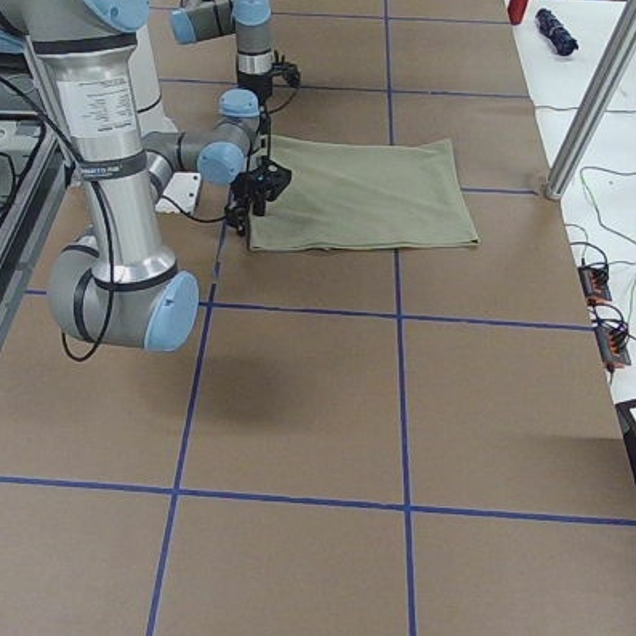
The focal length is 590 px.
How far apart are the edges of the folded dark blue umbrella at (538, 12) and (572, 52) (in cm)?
23.8
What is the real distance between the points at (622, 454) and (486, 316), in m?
0.356
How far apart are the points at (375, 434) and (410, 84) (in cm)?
111.4
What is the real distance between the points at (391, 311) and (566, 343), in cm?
35.3
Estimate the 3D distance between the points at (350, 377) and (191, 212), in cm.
56.8
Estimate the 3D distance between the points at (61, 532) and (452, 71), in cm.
159.8
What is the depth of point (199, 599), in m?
0.922
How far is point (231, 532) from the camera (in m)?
0.980
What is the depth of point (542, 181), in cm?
144.5
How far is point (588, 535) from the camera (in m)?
0.976
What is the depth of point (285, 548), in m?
0.966
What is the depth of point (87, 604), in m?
0.916
